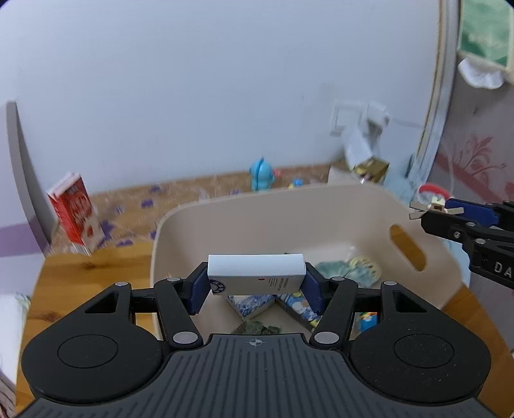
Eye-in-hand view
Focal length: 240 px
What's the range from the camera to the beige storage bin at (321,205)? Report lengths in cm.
I'd say 31.1 centimetres.
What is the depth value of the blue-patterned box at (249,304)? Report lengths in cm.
It's roughly 26.5 centimetres from the lens.
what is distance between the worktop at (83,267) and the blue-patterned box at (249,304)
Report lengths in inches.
It's about 11.2 inches.
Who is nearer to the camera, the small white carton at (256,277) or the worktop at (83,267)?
The small white carton is in front.
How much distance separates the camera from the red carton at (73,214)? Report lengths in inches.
It's roughly 11.4 inches from the lens.
